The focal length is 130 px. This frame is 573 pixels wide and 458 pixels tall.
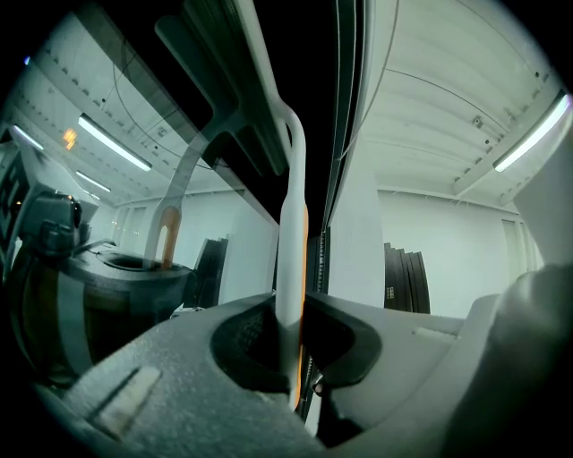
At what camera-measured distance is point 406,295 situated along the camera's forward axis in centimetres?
57.7

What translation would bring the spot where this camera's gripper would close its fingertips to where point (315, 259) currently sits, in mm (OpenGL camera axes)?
(92, -77, -406)

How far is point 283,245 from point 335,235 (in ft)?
1.721

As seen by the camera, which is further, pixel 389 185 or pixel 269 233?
pixel 389 185

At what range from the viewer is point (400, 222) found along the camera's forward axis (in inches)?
59.16

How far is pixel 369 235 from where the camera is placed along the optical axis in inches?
21.69

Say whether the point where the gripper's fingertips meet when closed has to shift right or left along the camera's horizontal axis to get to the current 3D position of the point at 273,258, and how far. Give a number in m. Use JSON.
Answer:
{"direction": "left", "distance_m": 0.074}

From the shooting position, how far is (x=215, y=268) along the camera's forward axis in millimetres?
833

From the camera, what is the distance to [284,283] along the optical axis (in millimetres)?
78

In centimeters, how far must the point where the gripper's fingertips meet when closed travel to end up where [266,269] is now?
46.9

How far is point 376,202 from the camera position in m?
0.594

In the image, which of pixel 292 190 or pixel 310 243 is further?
pixel 310 243

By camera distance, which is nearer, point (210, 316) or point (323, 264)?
point (210, 316)

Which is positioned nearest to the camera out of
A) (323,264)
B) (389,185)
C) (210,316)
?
(210,316)

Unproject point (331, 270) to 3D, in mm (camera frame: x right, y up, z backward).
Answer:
(170, -180, -525)

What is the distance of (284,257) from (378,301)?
60.9 cm

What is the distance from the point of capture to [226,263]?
0.643 meters

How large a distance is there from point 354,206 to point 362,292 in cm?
37.9

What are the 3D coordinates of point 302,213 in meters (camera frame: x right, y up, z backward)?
(0.008, 0.008, -0.085)

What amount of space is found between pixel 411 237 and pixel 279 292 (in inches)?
80.82

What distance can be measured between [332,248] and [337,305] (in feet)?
1.648

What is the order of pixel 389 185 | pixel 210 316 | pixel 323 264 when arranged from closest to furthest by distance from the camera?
pixel 210 316
pixel 323 264
pixel 389 185

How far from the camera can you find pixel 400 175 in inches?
59.98

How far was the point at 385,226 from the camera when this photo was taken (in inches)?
59.35

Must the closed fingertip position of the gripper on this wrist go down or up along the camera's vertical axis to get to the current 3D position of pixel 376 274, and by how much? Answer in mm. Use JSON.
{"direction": "down", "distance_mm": 148}

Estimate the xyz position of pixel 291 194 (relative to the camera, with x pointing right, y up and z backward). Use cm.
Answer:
(0.1, 2.1, -8.7)

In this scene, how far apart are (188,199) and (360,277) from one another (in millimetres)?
2889
